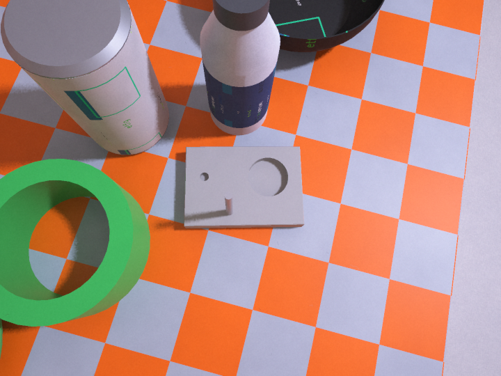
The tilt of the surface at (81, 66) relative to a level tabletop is 44 deg.
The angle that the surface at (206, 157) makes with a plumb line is 90 deg.
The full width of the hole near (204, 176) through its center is 0.7 cm.
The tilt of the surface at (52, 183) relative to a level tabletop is 89 deg.
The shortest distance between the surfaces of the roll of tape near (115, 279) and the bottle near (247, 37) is 9.0 cm.
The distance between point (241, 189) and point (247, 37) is 11.7 cm.
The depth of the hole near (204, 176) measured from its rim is 0.4 cm.
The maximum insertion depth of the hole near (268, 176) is 0.6 cm.
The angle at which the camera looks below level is 75 deg.
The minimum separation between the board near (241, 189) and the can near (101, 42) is 2.4 cm.
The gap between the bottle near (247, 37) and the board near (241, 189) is 1.4 cm.
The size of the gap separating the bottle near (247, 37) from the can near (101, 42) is 3.4 cm.
